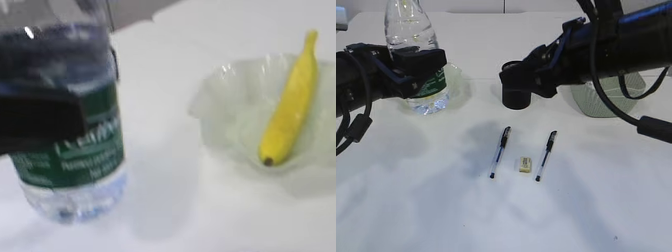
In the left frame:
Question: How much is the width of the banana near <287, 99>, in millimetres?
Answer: I'd say 39 mm.

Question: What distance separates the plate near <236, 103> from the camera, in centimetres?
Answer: Its depth is about 59.2 cm.

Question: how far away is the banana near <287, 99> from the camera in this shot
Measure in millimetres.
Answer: I'd say 540 mm.

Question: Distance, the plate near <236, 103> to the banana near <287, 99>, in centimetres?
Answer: That's roughly 7.6 cm.

